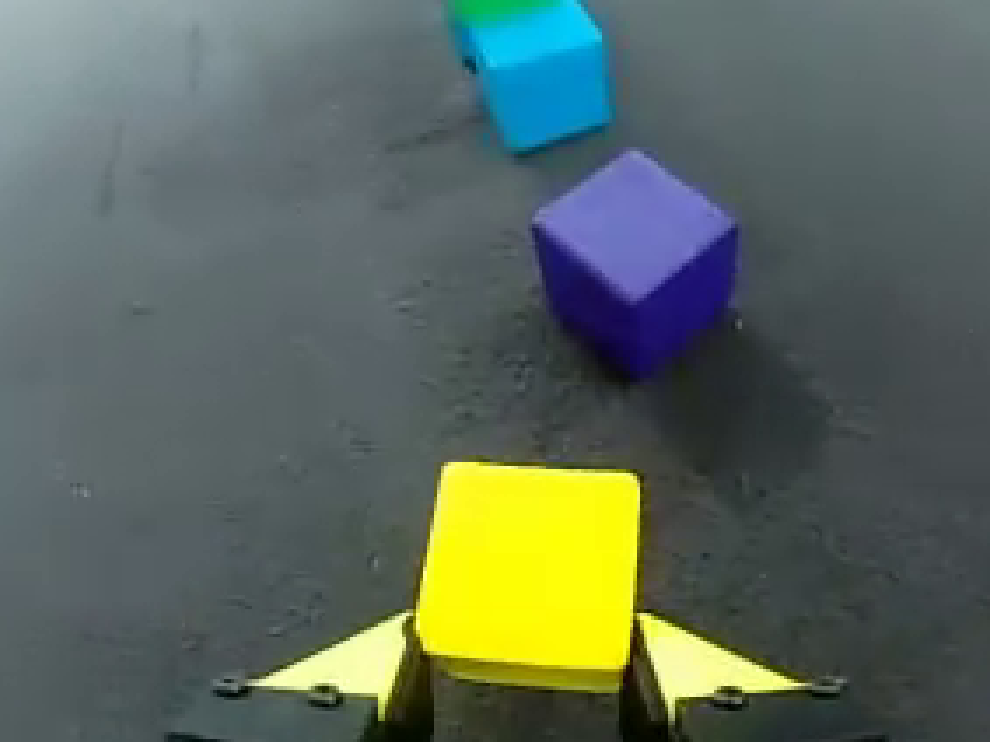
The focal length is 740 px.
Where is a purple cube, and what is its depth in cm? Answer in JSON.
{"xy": [634, 250], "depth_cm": 14.2}
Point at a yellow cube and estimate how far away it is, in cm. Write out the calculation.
Position in the image: (533, 547)
Edges: (423, 569), (636, 583)
Size in the image = √((636 − 423)² + (583 − 569)²) = 213 px
Physical size ≈ 3.1 cm
Depth = focal length × physical size / size in the image = 740 × 3.1 / 213 = 10.8 cm
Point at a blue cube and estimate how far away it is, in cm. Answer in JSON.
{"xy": [540, 57], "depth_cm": 17.6}
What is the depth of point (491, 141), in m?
0.205
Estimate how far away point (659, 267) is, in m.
0.139
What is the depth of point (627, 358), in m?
0.153
